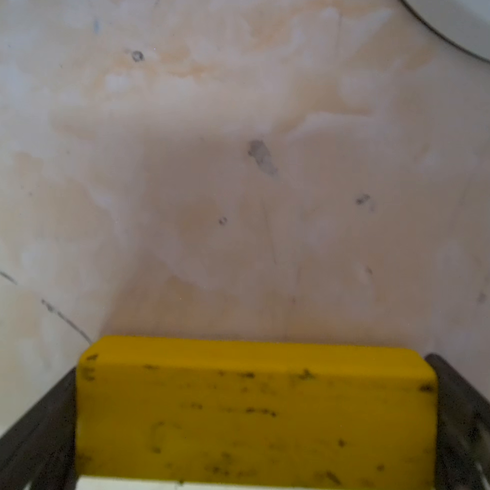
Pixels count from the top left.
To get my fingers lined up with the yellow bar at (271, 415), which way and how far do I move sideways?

right by 6 millimeters

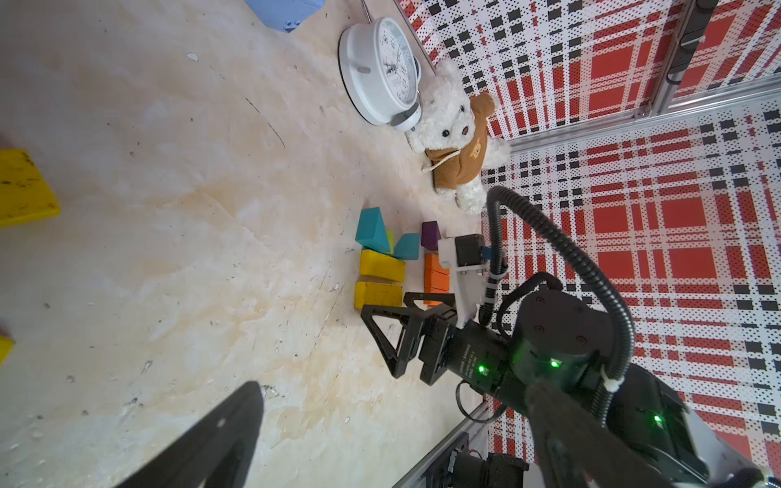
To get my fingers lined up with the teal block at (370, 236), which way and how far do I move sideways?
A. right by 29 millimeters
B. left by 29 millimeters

B

